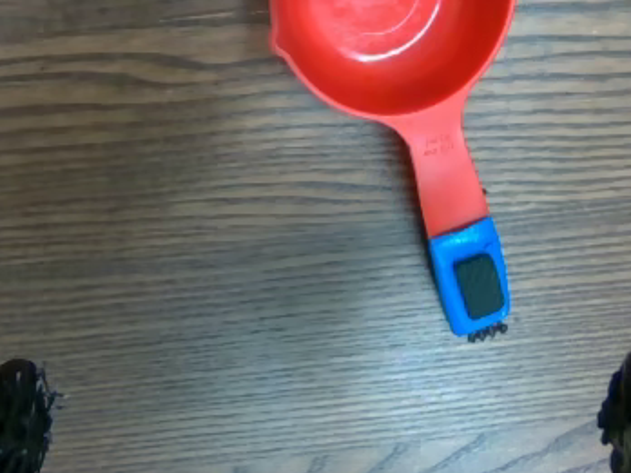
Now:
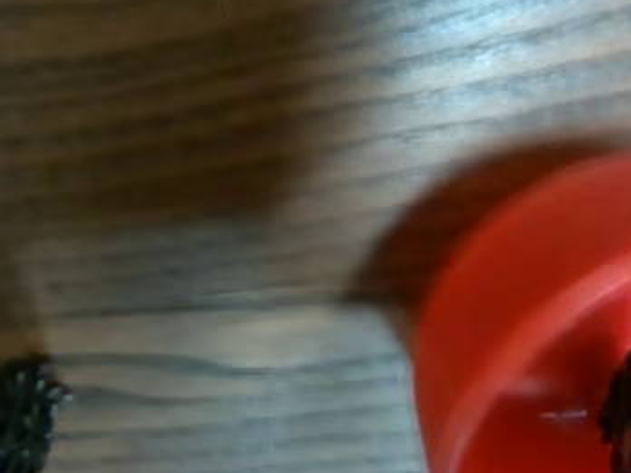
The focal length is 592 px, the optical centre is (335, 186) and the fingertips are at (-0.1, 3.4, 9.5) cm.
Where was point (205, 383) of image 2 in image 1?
[184, 73]
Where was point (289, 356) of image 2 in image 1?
[227, 56]
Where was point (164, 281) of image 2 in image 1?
[159, 7]
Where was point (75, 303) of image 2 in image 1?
[113, 20]
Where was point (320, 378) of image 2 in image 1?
[247, 71]
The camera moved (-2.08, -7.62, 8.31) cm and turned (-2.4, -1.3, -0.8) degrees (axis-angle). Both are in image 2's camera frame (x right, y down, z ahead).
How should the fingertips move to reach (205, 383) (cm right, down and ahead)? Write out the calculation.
Match in image 1: (184, 73)
Lens distortion: small
With the camera's turn undone = (184, 73) rotated by (2.4, 1.3, 0.8) degrees = (199, 46)
Disparity in y = 46 - 383 = -337 px
Pixels from centre = 46 - 186 = -140 px
Depth = (focal length · move down - pixels from centre · move ahead) / disparity = (592 · (-7.62) - (-140) · 8.31) / (-337) = (-4511.04 - (-1163.4)) / (-337) = -3347.64 / (-337) = 9.9 cm
Right of the camera = (x - centre x) · depth / focal length = (205 - 335) · 9.9 / 592 = -2.2 cm
Down from the camera = (y - centre y) · depth / focal length = (383 - 186) · 9.9 / 592 = 3.3 cm
From the fingertips = (right, down, depth) - fingertips = (-2.2, 3.3, 9.9) - (-0.1, 3.4, 9.5) = (-2.1, -0.1, 0.4) cm
If I closed now, would that point be between the fingertips? maybe
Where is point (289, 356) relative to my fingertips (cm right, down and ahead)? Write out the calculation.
Match in image 1: (227, 56)
Lens distortion: small
With the camera's turn undone = (227, 56) rotated by (2.4, 1.3, 0.8) degrees = (242, 29)
Disparity in y = 29 - 356 = -327 px
Pixels from centre = 29 - 186 = -157 px
Depth = (focal length · move down - pixels from centre · move ahead) / disparity = (592 · (-7.62) - (-157) · 8.31) / (-327) = (-4511.04 - (-1304.67)) / (-327) = -3206.37 / (-327) = 9.8 cm
Right of the camera = (x - centre x) · depth / focal length = (289 - 335) · 9.8 / 592 = -0.8 cm
Down from the camera = (y - centre y) · depth / focal length = (356 - 186) · 9.8 / 592 = 2.8 cm
From the fingertips = (right, down, depth) - fingertips = (-0.8, 2.8, 9.8) - (-0.1, 3.4, 9.5) = (-0.7, -0.6, 0.3) cm
If I closed now, would that point be between the fingertips? maybe
